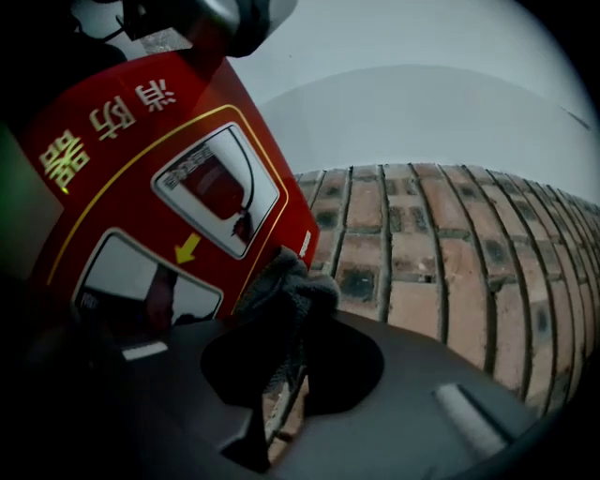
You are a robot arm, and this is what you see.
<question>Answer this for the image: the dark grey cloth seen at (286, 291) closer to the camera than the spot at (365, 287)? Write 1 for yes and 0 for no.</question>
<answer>1</answer>
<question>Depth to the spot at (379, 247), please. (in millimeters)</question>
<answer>154 millimeters.</answer>
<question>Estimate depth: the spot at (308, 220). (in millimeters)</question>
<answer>152 millimeters.</answer>
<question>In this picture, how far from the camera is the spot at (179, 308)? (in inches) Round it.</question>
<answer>2 inches.</answer>
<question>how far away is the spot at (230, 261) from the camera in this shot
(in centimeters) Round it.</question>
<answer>7 centimeters.</answer>
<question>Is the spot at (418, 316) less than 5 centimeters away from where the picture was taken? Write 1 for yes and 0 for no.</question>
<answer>0</answer>
